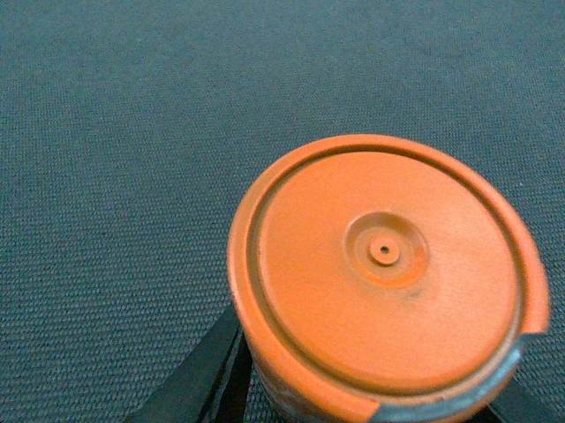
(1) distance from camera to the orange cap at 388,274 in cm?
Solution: 6.0 centimeters
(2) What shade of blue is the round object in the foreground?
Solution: The round object is not blue; it is orange.
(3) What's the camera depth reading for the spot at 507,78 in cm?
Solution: 20.3 centimeters
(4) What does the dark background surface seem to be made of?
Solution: woven fabric
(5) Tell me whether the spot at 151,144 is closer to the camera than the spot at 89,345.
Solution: no
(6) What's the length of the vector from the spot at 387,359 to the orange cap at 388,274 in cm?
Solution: 1.4 centimeters
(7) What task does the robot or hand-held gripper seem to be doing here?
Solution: grasping or handling an object
